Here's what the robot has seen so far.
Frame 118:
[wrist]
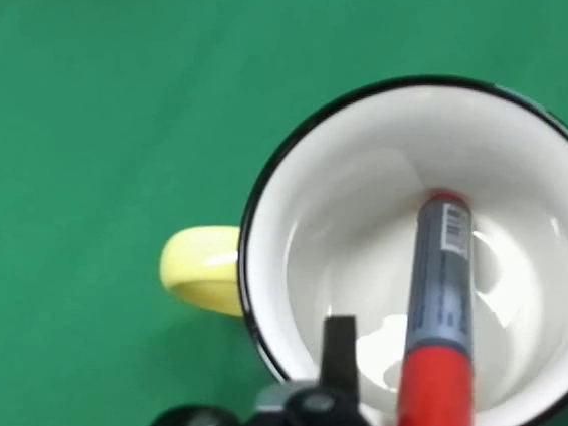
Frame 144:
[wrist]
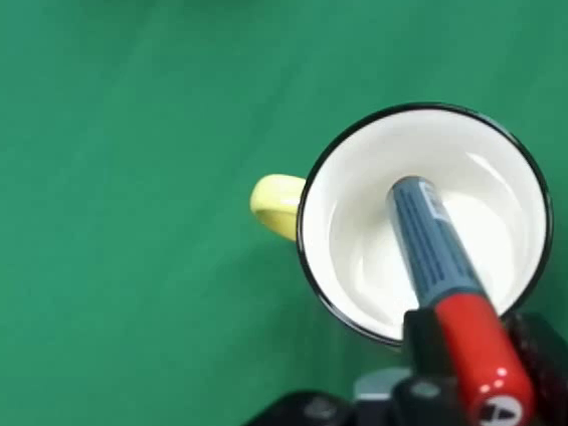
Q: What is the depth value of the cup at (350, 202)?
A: ~10.8 inches
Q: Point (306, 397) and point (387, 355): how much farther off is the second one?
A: ~8.8 inches
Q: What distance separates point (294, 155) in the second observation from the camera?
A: ~15.2 inches
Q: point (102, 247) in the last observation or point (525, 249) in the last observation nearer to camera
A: point (525, 249) in the last observation
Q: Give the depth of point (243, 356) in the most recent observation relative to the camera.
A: ~14.2 inches
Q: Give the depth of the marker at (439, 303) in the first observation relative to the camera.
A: ~7.2 inches
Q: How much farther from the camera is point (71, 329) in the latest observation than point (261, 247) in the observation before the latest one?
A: 8.1 inches
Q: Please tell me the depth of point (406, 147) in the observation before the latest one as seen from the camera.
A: ~8.0 inches
